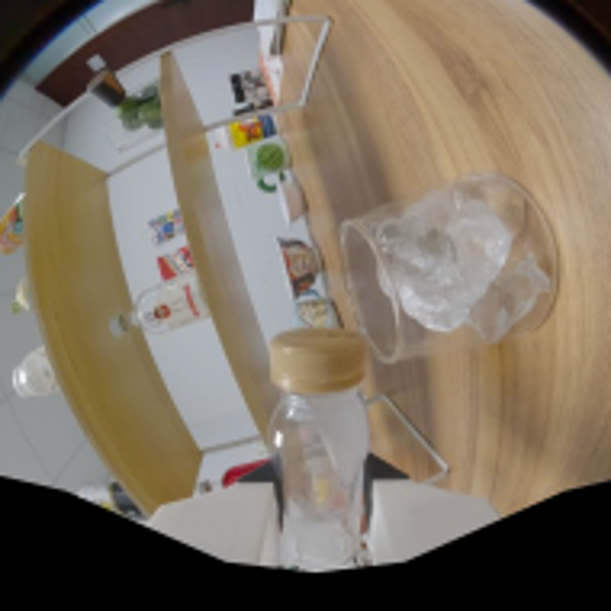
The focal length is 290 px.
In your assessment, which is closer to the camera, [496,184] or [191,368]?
[496,184]

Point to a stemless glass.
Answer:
(455,271)

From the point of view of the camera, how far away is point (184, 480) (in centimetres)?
30.3

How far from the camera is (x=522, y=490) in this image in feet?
0.368

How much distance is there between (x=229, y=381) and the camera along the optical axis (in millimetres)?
2089

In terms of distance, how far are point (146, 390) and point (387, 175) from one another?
0.368m

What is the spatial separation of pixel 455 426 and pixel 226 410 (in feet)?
7.186

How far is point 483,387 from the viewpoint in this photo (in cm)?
15.9

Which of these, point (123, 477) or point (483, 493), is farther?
point (123, 477)

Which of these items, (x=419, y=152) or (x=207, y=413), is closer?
(x=419, y=152)

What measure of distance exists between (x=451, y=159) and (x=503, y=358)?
12.0cm

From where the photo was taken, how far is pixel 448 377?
0.209m

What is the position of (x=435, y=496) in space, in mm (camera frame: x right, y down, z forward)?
(43, 63, 69)

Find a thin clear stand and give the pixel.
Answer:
(313, 62)

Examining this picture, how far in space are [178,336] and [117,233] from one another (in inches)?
38.80

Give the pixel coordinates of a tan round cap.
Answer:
(319, 361)

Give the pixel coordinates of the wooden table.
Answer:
(503,88)

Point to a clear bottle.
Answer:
(323, 464)

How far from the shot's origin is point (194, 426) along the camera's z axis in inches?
79.87

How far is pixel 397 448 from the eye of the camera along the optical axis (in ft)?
1.405

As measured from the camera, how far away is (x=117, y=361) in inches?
10.70

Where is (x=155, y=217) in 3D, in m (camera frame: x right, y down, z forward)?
(-1.126, -0.678, 1.828)
